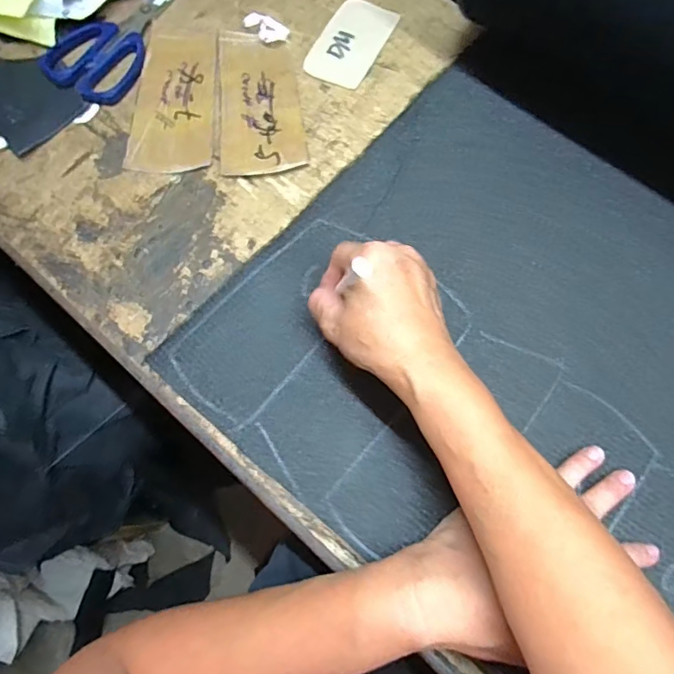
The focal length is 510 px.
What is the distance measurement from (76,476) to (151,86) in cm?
42.8

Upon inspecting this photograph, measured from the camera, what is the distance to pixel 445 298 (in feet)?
1.23

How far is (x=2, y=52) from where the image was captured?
0.47 m

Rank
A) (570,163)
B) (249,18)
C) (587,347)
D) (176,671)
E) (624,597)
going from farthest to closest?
(249,18) > (570,163) > (587,347) > (176,671) > (624,597)

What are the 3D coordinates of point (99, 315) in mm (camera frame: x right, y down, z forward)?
(-178, -16, 388)

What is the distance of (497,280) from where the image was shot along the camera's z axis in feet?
1.25

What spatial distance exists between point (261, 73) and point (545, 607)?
0.45 m

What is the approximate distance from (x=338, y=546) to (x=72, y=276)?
11.14 inches

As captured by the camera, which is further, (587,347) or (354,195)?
(354,195)

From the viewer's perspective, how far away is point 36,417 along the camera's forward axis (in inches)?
22.18

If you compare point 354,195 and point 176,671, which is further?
point 354,195

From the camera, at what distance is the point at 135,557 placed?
3.277 feet

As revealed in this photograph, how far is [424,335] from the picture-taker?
10.98 inches

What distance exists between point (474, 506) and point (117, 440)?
0.50 meters

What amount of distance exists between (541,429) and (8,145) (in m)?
0.48

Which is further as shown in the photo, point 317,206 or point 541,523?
point 317,206

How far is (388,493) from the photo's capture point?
335mm

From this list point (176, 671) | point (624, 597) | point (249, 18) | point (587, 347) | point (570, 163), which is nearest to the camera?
point (624, 597)

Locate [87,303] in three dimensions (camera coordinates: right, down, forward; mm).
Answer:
(-190, -26, 392)

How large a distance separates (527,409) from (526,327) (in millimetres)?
60

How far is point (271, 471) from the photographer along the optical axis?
0.34 metres

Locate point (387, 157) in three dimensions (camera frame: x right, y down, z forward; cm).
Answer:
(4.3, -15.0, 41.7)

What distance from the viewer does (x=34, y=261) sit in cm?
40.4
